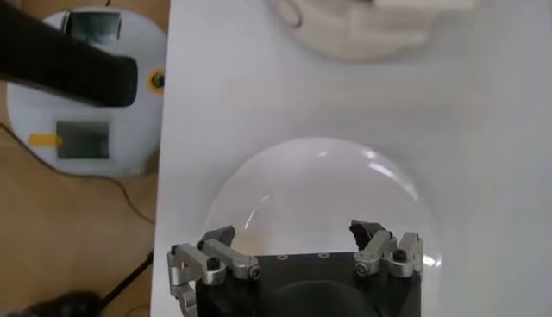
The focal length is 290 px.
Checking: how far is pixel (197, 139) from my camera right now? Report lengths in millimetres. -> approximately 404 millimetres
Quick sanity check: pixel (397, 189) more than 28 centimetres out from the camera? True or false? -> true
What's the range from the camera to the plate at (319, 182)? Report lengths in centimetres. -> approximately 39.6 centimetres
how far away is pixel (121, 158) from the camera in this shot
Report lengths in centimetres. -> approximately 91.3 centimetres
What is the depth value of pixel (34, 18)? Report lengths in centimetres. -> approximately 67.1 centimetres
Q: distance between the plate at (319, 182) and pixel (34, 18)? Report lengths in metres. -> approximately 0.780 metres
